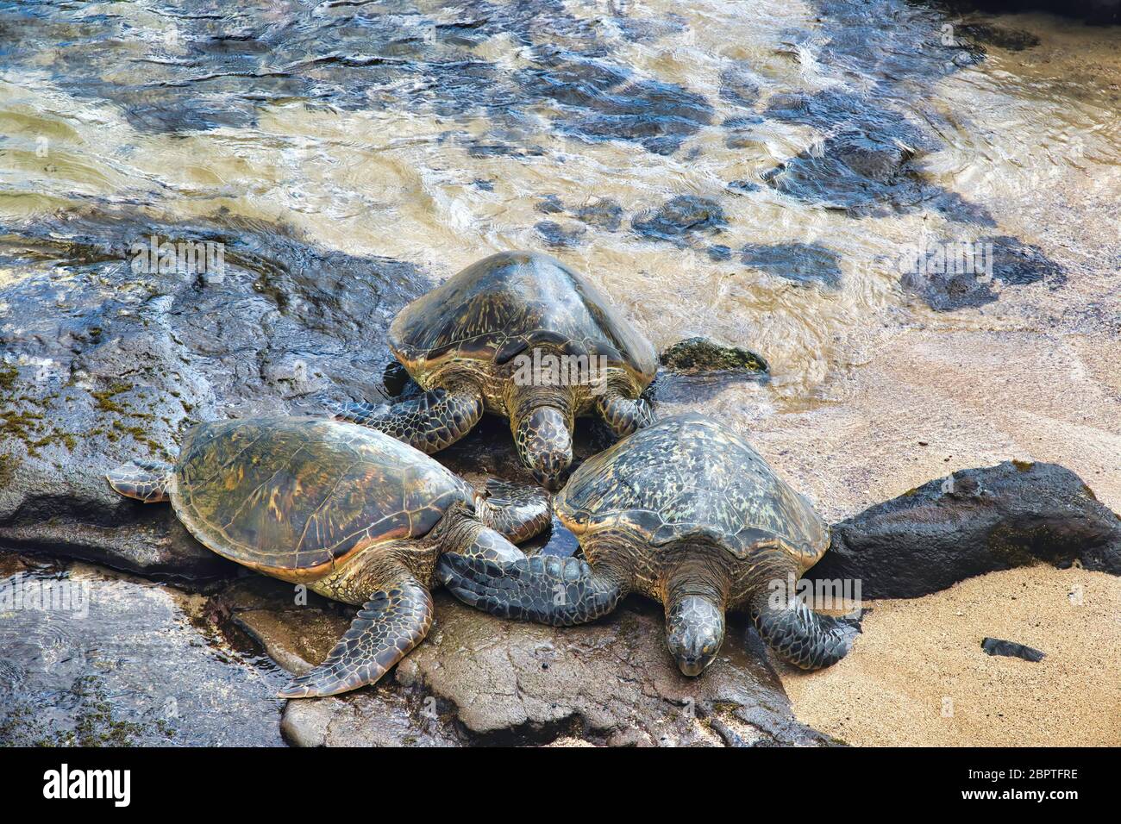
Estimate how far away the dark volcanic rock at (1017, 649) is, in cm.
494.1
